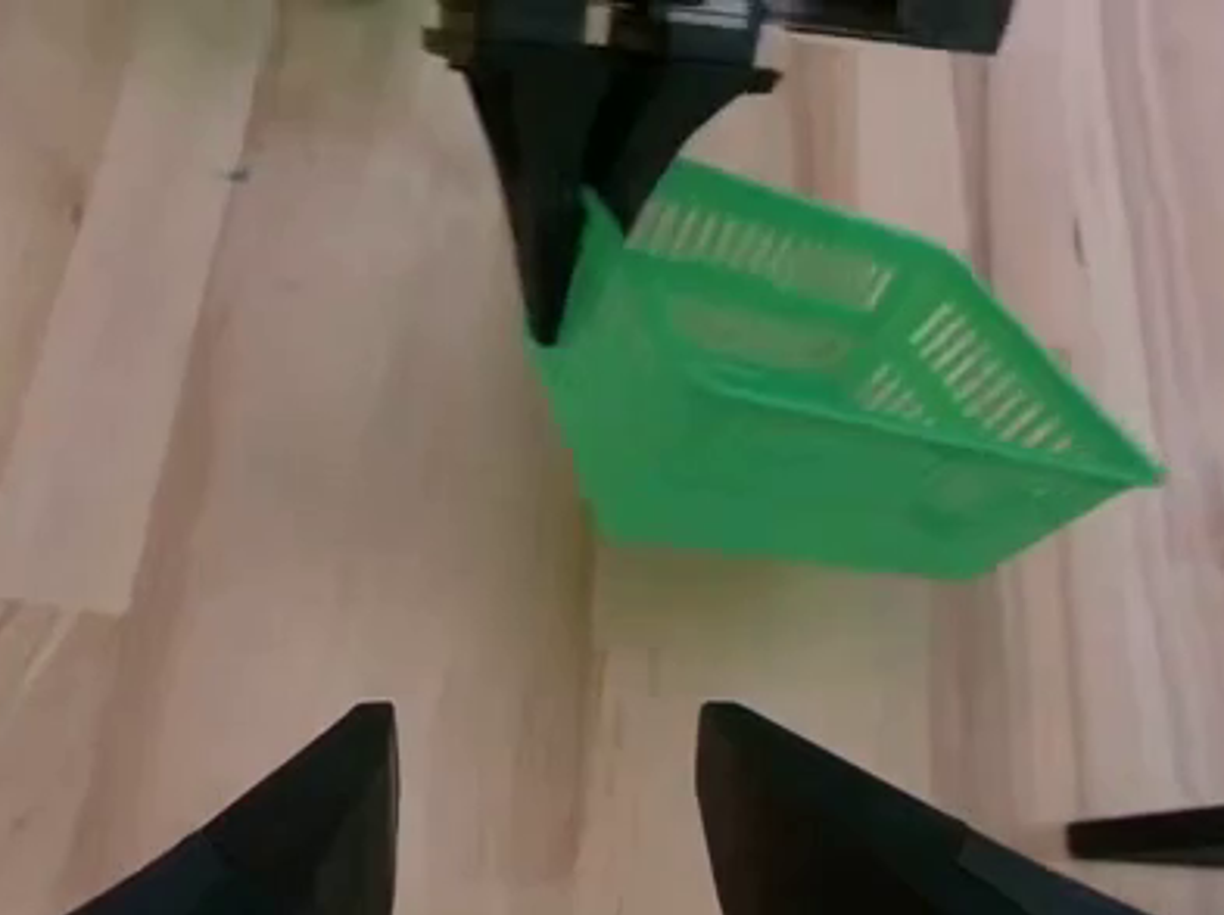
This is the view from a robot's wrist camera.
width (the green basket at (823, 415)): 0.14 m
